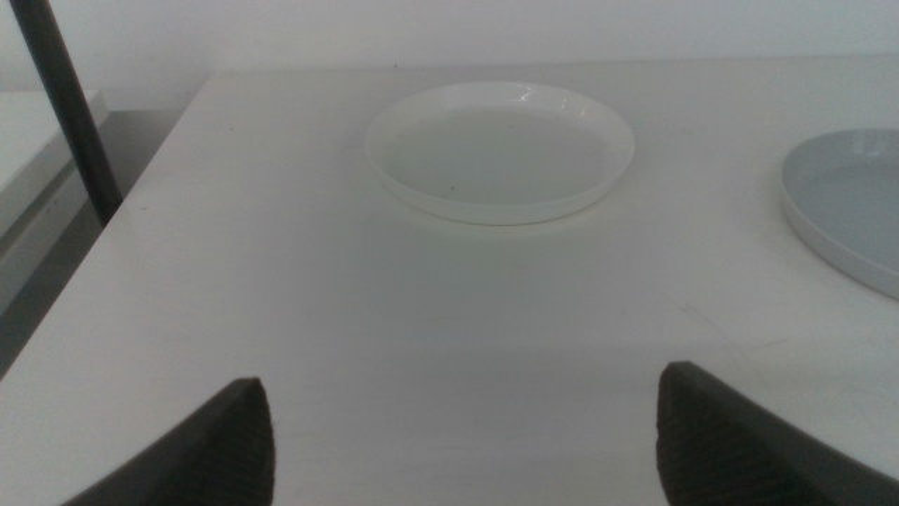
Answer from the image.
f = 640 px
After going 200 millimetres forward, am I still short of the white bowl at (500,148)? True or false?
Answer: True
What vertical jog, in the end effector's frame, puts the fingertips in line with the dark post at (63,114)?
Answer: Up: 13 millimetres
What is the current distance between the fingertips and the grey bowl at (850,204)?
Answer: 375 millimetres
